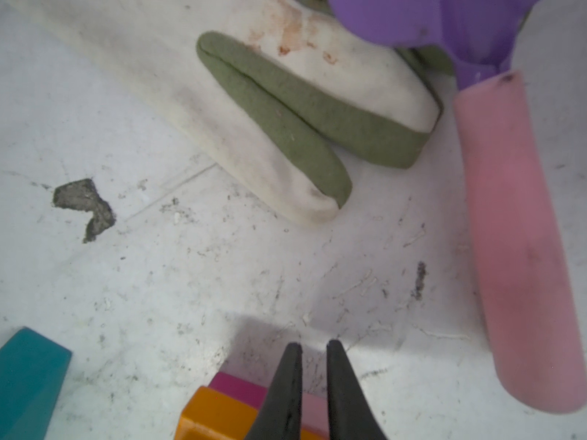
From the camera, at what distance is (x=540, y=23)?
3.27 inches

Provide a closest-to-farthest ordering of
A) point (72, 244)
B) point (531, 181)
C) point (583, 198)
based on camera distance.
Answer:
point (531, 181) < point (583, 198) < point (72, 244)

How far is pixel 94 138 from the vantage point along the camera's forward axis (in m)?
0.12

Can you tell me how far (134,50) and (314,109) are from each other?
3.02 inches

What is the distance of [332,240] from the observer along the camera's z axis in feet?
0.34

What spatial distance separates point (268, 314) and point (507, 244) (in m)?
0.09

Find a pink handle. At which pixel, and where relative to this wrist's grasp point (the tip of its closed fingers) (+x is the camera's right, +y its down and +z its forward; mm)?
[516, 248], offset (59, -40, -28)

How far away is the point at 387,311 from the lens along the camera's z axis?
0.10 m

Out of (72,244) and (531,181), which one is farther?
(72,244)

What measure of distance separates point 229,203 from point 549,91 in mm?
133

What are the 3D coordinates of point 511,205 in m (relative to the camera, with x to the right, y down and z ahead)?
(0.063, -0.004, 0.067)

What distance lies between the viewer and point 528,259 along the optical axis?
67 mm

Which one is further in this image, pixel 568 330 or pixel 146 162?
pixel 146 162

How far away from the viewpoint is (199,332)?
0.12 meters

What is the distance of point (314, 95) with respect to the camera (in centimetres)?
9.1

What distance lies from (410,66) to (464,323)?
9.7cm

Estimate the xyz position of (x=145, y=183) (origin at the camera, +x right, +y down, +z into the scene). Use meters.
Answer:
(-0.066, -0.015, 0.117)

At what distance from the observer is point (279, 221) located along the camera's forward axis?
10.9 centimetres
